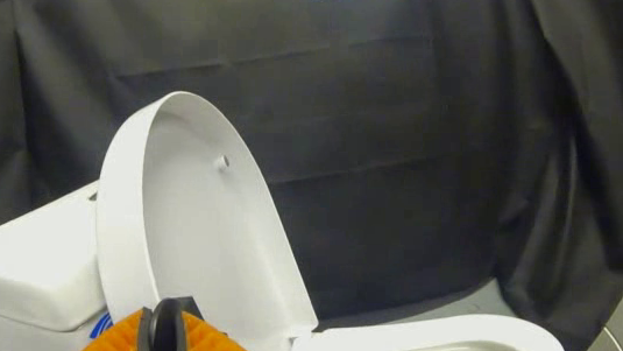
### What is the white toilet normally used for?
It is normally used for the sanitary disposal of human waste.

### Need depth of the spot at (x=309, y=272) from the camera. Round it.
About 1.15 m.

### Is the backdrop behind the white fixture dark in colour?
Yes, it is dark.

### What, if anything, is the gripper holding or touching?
The gripper is close to the lower part of the white lid, but it is not clear whether it is touching it.

